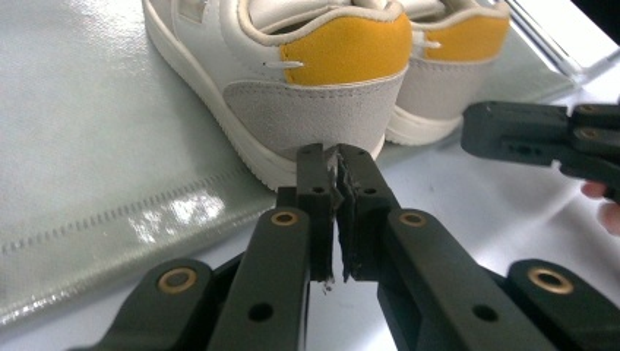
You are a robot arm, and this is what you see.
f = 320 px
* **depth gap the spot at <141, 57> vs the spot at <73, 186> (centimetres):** 3.6
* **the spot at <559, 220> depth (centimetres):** 18.4
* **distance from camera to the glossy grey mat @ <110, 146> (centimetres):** 13.1
